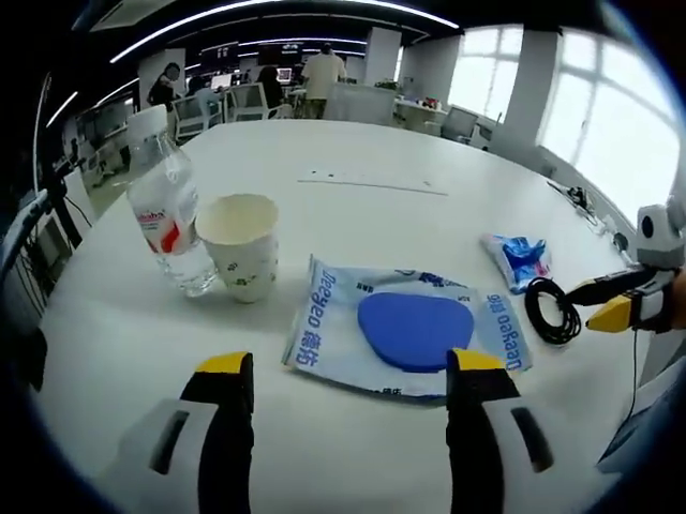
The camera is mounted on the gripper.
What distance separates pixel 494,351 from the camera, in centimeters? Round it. 16
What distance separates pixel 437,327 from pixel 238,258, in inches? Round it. 7
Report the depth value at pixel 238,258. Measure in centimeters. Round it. 15
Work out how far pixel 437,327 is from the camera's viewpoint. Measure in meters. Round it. 0.18
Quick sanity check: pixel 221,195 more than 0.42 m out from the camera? no
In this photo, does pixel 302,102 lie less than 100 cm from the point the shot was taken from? no
